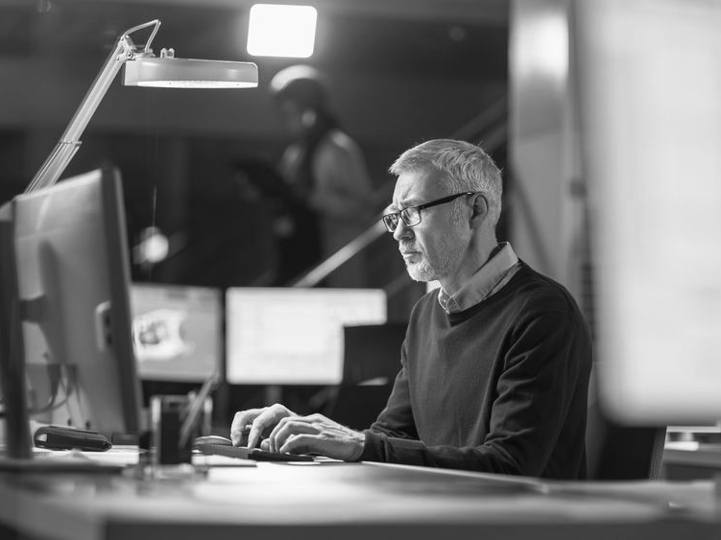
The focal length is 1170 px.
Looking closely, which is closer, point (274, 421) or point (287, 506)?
point (287, 506)

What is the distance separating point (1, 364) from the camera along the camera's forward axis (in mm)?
1778

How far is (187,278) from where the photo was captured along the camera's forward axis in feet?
32.4

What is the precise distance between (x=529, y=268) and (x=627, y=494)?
1193 millimetres

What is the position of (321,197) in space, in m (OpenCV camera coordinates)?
(-0.21, -0.39, 6.21)

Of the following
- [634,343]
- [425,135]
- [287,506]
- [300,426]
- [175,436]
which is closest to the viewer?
[634,343]

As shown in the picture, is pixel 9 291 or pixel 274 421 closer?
pixel 9 291

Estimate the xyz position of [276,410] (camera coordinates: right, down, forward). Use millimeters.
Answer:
(-170, 284, 2347)

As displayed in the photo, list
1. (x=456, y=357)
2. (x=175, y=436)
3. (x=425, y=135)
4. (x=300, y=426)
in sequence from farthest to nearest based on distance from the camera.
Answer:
(x=425, y=135), (x=456, y=357), (x=300, y=426), (x=175, y=436)

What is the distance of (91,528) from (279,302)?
4.26 metres

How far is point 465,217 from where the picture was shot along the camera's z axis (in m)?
2.65

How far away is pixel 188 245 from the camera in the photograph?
10168 millimetres

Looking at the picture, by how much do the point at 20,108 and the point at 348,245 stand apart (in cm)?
386

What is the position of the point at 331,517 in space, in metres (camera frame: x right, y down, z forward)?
(-0.03, 0.24, 1.14)

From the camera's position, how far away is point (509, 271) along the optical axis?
8.36 feet

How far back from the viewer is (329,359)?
532 centimetres

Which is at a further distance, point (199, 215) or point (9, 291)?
point (199, 215)

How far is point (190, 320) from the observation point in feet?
17.2

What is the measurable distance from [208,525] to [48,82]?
7.18 feet

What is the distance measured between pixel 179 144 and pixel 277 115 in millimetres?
1054

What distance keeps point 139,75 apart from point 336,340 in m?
2.87

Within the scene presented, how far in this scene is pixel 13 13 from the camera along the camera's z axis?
2894mm

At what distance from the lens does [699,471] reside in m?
3.57
